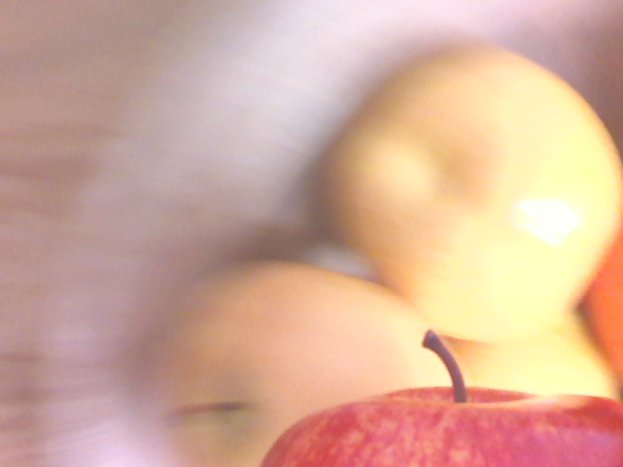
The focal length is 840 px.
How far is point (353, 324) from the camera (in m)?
0.23
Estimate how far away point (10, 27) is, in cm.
33.5
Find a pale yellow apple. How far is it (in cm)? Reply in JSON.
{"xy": [477, 175], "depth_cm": 23.2}
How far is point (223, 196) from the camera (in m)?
0.29
